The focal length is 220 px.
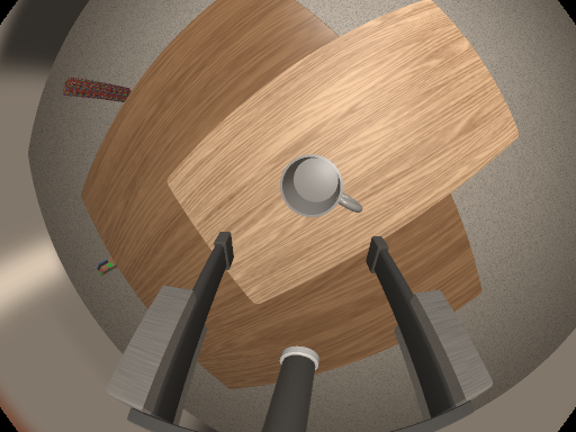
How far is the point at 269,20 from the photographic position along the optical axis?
26.2cm

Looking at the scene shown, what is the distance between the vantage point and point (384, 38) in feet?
0.78

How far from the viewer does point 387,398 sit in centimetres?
153.2

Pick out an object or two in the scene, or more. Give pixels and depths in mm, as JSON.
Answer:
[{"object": "mug", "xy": [314, 187], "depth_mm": 320}]

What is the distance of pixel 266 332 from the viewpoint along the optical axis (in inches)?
16.66

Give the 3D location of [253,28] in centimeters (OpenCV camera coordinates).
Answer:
(-6.0, -32.6, 27.1)

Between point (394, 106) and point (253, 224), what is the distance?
29.7 cm

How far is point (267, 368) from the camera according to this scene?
0.46 metres

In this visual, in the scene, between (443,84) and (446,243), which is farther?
(446,243)

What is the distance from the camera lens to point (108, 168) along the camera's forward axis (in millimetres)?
408

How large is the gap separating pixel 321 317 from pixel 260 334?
15.0cm

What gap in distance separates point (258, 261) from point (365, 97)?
32.5cm

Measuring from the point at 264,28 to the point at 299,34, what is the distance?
64 millimetres

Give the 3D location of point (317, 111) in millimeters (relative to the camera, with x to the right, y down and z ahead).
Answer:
(44, -155, 293)

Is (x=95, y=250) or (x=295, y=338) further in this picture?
(x=95, y=250)

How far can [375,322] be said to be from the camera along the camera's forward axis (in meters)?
0.37

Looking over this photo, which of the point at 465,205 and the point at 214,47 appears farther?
the point at 465,205

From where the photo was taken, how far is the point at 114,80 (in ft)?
4.03
